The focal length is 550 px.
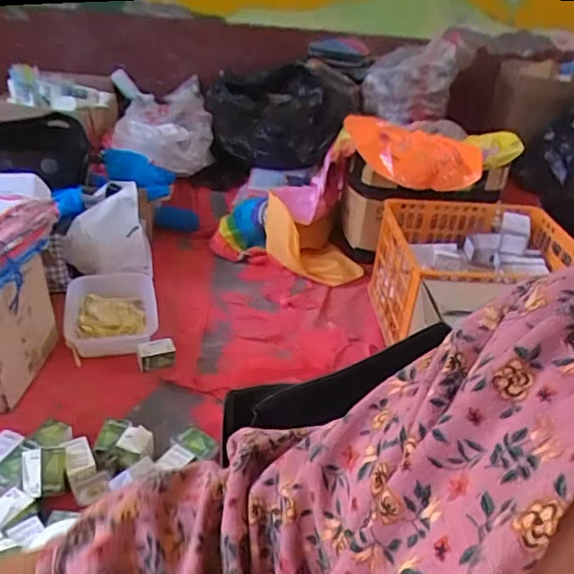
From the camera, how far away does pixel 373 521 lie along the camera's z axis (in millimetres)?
226

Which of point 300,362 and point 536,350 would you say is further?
point 300,362

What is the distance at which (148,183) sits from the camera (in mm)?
1777

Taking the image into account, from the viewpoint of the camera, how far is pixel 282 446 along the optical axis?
33.4 cm

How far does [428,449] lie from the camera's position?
0.708ft

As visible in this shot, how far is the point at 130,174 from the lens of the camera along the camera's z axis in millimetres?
1792

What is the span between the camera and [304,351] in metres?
1.38

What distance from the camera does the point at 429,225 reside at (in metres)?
1.61

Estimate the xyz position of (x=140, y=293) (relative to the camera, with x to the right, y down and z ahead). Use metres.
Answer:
(-0.400, 0.018, 1.510)

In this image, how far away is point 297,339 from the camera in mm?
1415

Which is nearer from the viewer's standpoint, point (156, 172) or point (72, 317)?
point (72, 317)

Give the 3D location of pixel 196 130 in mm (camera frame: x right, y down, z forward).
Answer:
(-373, -645, 2272)

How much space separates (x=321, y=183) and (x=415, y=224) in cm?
37.0

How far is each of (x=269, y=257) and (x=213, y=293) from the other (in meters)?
0.24

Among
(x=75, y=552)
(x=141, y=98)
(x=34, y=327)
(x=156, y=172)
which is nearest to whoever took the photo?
(x=75, y=552)

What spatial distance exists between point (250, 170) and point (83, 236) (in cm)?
87.7

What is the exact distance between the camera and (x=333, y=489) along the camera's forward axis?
0.872 feet

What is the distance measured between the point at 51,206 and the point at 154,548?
100.0 cm

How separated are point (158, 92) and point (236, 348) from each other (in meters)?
1.75

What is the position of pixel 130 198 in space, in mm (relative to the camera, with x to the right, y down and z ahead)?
(-437, -248, 1537)

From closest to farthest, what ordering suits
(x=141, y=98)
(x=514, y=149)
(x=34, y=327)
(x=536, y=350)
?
1. (x=536, y=350)
2. (x=34, y=327)
3. (x=514, y=149)
4. (x=141, y=98)

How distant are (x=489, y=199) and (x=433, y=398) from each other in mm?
1575

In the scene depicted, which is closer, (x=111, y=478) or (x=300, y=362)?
(x=111, y=478)
